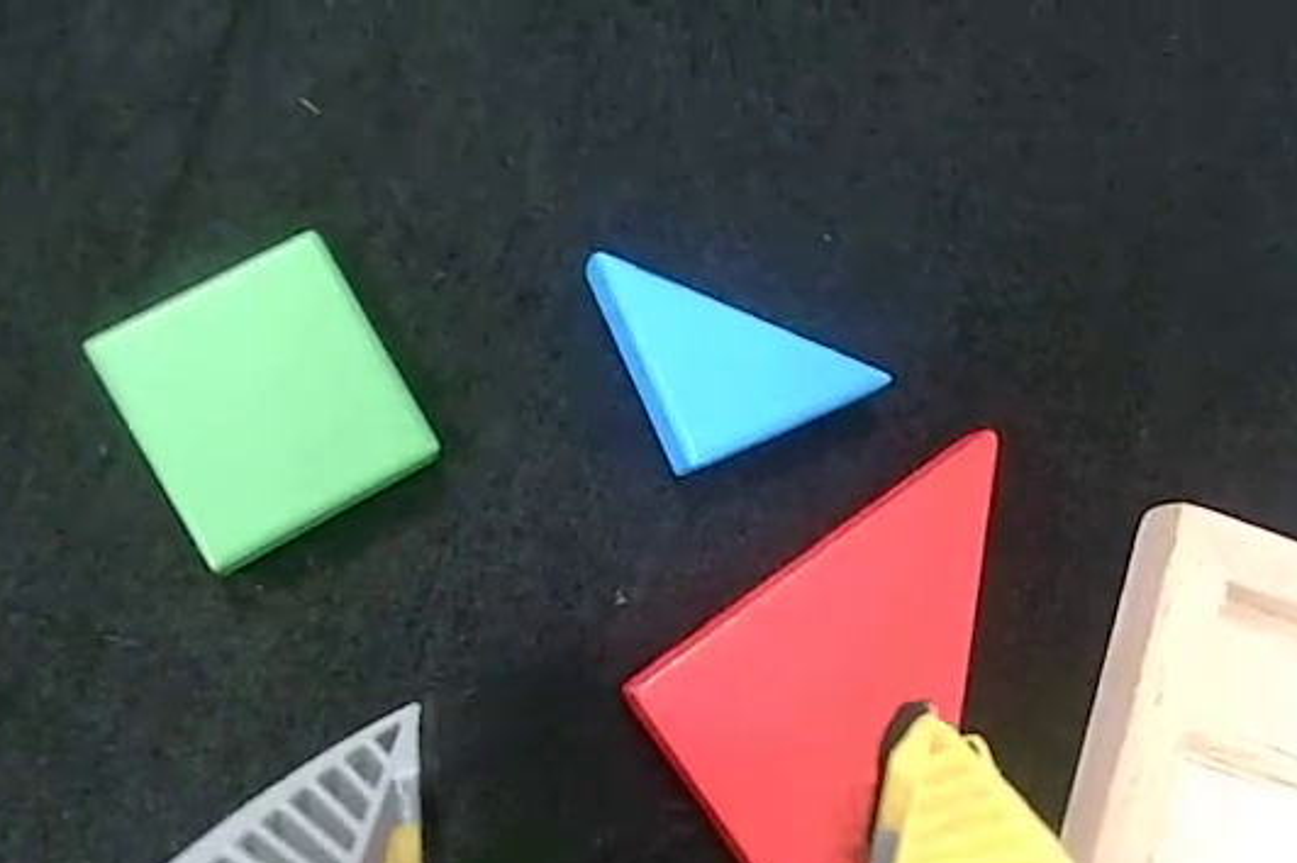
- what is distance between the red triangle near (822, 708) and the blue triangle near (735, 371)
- 4.9 cm
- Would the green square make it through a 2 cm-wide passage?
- No
